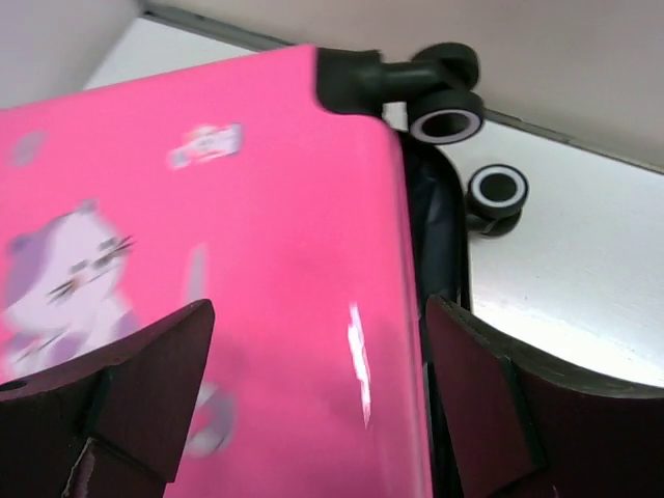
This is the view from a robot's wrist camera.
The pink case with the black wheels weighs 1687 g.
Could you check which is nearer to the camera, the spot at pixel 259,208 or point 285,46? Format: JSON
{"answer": "spot at pixel 259,208"}
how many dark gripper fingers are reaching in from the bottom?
Two fingers
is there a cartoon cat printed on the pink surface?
Yes, there's a cartoon cat on it.
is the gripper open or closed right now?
The gripper is open.
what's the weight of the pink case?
The pink case weighs 1687 g.
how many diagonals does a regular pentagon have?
A regular pentagon has five diagonals.
